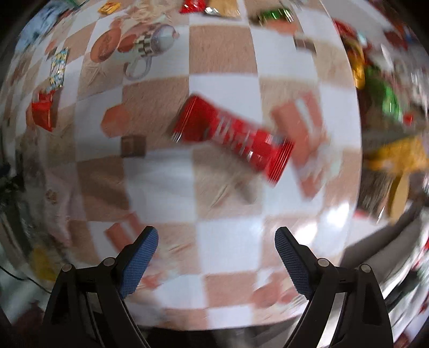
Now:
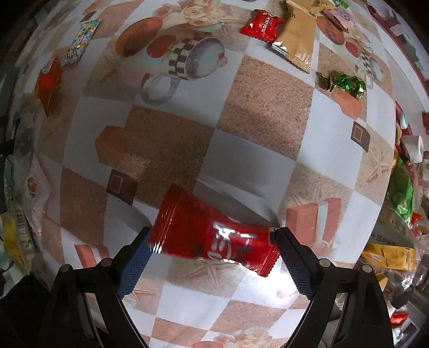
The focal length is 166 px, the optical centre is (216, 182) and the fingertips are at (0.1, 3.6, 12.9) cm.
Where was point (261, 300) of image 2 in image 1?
[292, 209]
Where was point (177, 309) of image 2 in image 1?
[220, 252]
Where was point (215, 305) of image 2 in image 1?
[253, 227]
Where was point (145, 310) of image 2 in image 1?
[190, 271]
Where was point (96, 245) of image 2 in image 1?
[124, 217]
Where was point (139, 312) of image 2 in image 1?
[184, 277]
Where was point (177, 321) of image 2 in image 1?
[226, 270]
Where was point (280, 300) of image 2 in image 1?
[309, 205]
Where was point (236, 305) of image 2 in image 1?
[273, 220]
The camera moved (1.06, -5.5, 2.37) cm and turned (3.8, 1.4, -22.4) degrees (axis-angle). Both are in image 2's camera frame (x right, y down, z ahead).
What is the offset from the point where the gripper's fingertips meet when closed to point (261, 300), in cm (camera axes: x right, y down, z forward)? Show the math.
In image 1: (292, 209)
Lens distortion: too large to triangulate
Depth by eye ≈ 13.7 cm
Right of the camera ≈ 4.7 cm
Down from the camera ≈ 12.4 cm
From the fingertips = (right, down, depth) − fingertips = (4.7, 12.4, 13.7) − (0.1, 3.6, 12.9) = (4.6, 8.8, 0.8) cm
If I closed now, would that point be between the fingertips? no
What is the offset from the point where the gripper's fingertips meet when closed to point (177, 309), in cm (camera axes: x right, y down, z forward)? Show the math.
In image 1: (220, 252)
Lens distortion: too large to triangulate
Depth by eye ≈ 13.5 cm
Right of the camera ≈ -4.2 cm
Down from the camera ≈ 13.4 cm
From the fingertips = (right, down, depth) − fingertips = (-4.2, 13.4, 13.5) − (0.1, 3.6, 12.9) = (-4.3, 9.8, 0.6) cm
If I closed now, would that point be between the fingertips? no
